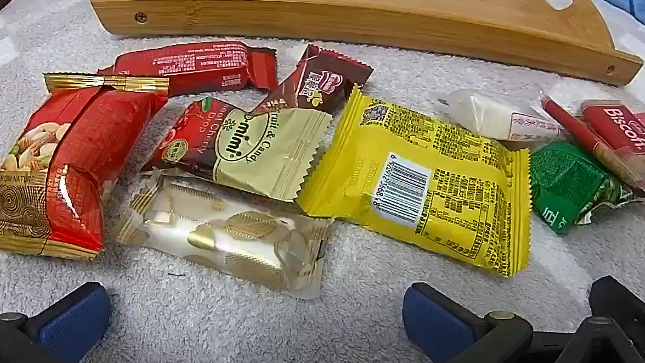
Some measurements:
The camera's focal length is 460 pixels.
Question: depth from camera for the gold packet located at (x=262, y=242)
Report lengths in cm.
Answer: 15.3 cm

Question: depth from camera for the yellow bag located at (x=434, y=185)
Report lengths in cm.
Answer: 16.7 cm

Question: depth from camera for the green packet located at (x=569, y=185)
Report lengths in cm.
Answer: 16.0 cm

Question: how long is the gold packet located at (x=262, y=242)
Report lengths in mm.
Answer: 73 mm

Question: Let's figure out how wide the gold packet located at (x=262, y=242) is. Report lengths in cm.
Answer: 2.7 cm

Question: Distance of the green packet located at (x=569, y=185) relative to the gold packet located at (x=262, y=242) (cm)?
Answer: 13.2 cm

